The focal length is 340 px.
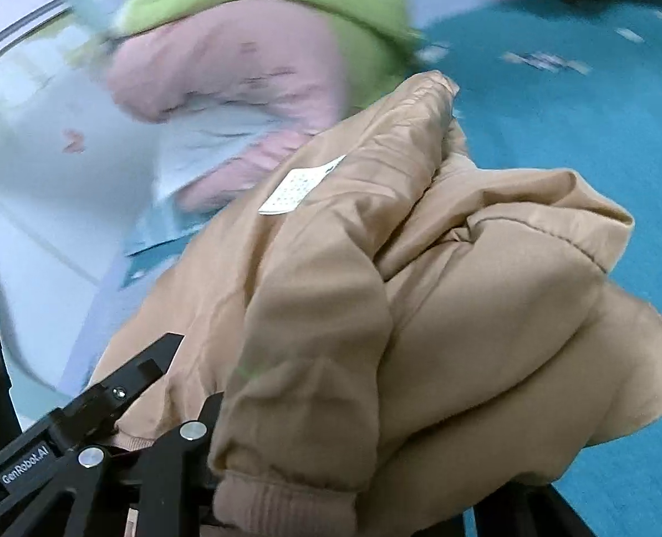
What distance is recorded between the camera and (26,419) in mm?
564

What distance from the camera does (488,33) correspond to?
65.5 centimetres

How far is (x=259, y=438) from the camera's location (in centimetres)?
6.0

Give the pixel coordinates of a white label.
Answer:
[298, 190]

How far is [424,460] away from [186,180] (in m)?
0.719

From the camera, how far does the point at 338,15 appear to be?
0.485 meters

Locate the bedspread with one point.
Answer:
[602, 134]

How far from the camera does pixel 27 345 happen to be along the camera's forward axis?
627mm

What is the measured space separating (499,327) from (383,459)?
0.041 m

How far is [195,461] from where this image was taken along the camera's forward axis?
65mm

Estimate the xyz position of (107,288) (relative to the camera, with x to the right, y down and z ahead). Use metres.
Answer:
(-0.674, 0.053, 0.874)

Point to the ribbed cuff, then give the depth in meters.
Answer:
[275, 500], 0.054 meters

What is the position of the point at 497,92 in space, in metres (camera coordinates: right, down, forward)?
(0.320, -0.333, 0.525)

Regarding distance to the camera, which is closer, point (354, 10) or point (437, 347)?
point (437, 347)

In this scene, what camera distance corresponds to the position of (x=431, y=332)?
3.04 inches

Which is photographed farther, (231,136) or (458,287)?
(231,136)

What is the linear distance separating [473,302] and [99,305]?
105.2 centimetres

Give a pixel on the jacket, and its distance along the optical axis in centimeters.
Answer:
(436, 323), 7.8 centimeters

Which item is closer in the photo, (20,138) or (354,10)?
(354,10)

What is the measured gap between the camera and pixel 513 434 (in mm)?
65

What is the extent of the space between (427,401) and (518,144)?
0.504 m
